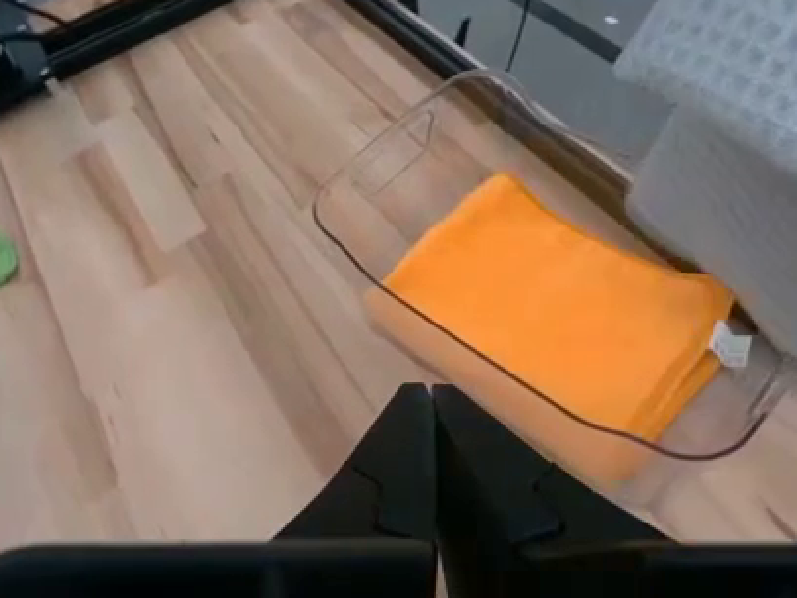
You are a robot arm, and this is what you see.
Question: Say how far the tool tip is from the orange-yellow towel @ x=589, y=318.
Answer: 32 centimetres

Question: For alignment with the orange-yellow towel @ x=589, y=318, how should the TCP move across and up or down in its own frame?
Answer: 12 centimetres right, 10 centimetres down

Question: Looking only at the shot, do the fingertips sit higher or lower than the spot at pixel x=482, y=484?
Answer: higher

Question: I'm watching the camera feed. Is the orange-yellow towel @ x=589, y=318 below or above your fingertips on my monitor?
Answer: above

